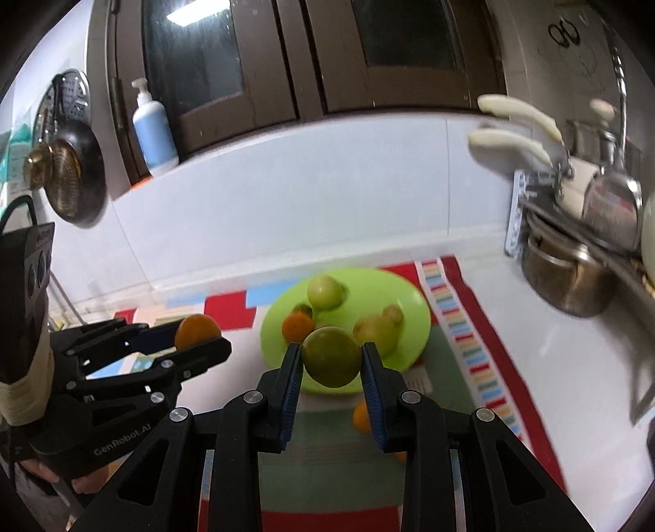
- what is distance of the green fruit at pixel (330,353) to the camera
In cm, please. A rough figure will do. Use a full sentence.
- The range from the camera to the green fruit at pixel (330,353) is 11 cm.
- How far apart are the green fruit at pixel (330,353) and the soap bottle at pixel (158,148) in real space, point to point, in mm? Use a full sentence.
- The actual distance between the green fruit at pixel (330,353) and the soap bottle at pixel (158,148) is close to 420 mm.
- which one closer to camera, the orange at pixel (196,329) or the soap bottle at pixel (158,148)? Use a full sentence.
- Of the soap bottle at pixel (158,148) and the orange at pixel (196,329), the one nearer the lens is the orange.
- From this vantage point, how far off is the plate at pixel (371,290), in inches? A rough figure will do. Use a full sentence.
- Relative to the camera, the plate at pixel (371,290) sits at a depth of 14 in.
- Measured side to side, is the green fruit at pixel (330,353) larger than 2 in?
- No
